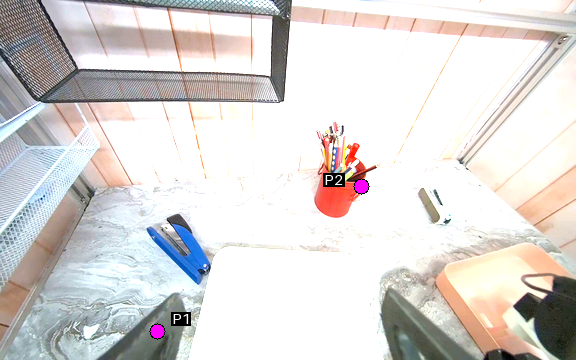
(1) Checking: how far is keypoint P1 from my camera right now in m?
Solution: Roughly 0.074 meters
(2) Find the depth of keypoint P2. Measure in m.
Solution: Roughly 0.428 meters
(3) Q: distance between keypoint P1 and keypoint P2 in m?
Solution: Roughly 0.415 meters
